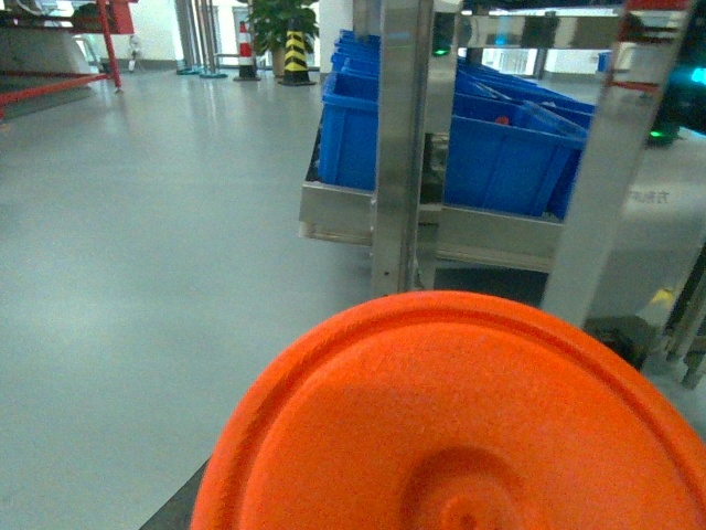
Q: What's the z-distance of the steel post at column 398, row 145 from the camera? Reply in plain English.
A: The camera sees the steel post at column 398, row 145 at a depth of 696 mm.
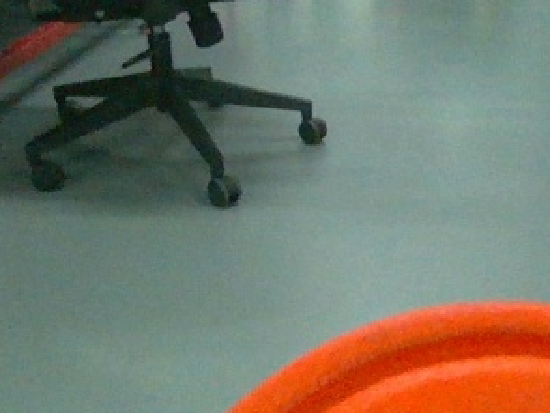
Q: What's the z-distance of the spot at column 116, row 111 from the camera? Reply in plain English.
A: The camera sees the spot at column 116, row 111 at a depth of 1640 mm.
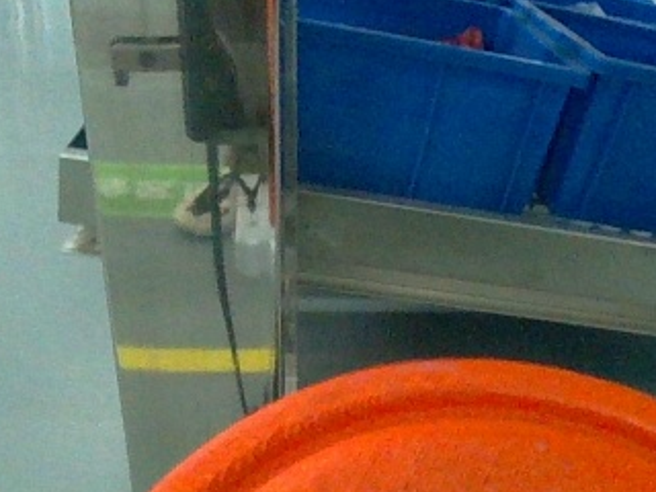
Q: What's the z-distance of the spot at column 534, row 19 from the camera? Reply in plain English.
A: The camera sees the spot at column 534, row 19 at a depth of 1018 mm.
